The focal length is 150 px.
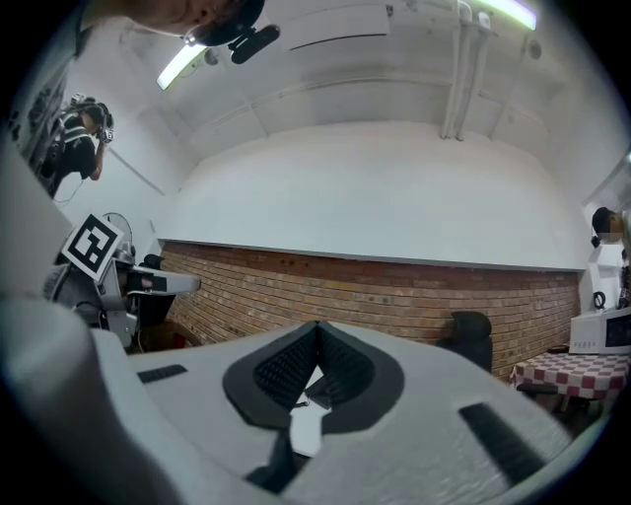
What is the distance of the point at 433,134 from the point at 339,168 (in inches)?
44.09

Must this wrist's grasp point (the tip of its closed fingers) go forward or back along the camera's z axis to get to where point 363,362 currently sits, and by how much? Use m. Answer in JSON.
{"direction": "back", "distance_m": 0.045}

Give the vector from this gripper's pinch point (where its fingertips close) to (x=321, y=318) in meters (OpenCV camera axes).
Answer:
(0.034, 0.370, 0.747)

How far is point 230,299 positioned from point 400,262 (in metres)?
1.257

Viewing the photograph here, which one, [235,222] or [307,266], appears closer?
[307,266]

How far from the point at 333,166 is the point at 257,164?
92.9 cm

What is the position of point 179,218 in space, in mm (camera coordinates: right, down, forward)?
(-1906, -416, 1608)

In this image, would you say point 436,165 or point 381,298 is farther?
point 436,165

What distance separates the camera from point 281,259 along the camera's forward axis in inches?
42.74

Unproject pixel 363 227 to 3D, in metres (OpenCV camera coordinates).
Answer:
(0.278, -0.128, 0.873)

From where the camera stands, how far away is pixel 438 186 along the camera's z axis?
0.843 meters

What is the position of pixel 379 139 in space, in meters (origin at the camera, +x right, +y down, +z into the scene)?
(0.592, -1.046, 1.180)

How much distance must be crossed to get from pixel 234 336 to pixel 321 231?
1.000m

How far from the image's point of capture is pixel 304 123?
5.113 ft

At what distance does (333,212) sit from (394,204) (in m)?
0.404

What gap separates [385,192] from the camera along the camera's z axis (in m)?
0.932

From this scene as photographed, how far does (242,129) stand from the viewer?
1.700 metres

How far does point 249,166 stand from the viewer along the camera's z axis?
154.0cm

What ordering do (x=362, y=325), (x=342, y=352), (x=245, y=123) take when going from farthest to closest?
1. (x=245, y=123)
2. (x=362, y=325)
3. (x=342, y=352)

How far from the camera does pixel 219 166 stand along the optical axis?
1.854 metres

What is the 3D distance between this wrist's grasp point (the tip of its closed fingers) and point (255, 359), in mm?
53

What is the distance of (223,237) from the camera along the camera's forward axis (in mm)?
1163

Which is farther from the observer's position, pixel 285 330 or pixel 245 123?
pixel 245 123

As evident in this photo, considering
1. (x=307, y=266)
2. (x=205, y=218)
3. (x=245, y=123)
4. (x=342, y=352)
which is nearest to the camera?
(x=342, y=352)

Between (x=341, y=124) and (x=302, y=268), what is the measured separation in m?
1.692

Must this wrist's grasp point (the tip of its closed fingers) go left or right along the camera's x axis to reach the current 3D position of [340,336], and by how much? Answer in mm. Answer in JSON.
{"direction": "right", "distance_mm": 21}

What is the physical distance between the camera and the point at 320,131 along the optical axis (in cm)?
146.6
